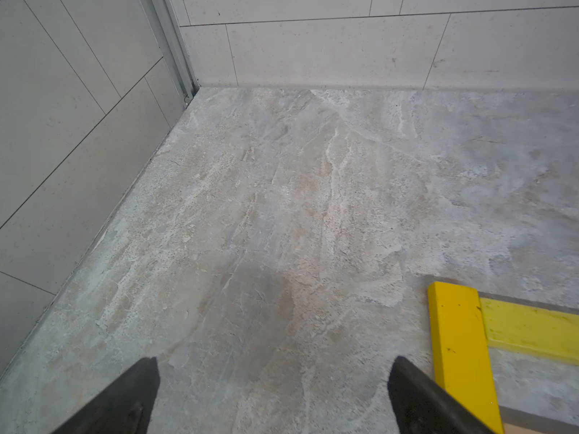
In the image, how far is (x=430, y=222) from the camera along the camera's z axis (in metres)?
0.243

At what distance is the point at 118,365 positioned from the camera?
18.4 centimetres

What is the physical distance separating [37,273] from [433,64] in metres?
0.554

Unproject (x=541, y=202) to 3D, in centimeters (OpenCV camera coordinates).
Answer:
(23.7, -1.2, 24.8)

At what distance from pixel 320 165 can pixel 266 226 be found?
0.332 feet

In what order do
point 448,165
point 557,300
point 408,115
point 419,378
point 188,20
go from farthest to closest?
1. point 188,20
2. point 408,115
3. point 448,165
4. point 557,300
5. point 419,378

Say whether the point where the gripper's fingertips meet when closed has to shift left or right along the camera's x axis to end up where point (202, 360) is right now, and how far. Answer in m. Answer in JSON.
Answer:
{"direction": "left", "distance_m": 0.063}

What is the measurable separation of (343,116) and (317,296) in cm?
24.3

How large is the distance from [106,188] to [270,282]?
0.255 metres

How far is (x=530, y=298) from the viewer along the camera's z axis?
201 mm

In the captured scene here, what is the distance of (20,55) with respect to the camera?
20.9 cm

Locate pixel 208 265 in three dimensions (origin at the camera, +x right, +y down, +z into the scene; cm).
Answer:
(-8.0, 4.5, 23.1)

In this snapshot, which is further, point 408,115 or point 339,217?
point 408,115

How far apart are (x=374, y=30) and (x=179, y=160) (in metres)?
0.320

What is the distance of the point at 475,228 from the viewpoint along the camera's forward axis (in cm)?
23.7

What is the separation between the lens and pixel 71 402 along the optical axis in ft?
0.562

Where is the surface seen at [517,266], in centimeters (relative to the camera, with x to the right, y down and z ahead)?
(18.9, 3.9, 21.5)

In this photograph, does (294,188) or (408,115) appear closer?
(294,188)

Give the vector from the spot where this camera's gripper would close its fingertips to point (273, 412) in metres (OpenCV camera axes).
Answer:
(-0.005, 0.074, 0.072)

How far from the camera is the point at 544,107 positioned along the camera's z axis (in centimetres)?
32.4

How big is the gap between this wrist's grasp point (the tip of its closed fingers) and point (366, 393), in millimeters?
114

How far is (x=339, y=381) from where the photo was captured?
174mm

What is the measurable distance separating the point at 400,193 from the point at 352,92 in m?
0.191

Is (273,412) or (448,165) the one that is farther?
(448,165)

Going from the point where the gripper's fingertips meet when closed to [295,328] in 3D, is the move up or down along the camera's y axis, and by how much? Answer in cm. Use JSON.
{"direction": "down", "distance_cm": 3.1}

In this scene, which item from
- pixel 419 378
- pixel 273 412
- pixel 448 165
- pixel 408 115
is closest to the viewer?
pixel 419 378

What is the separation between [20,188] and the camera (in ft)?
0.722
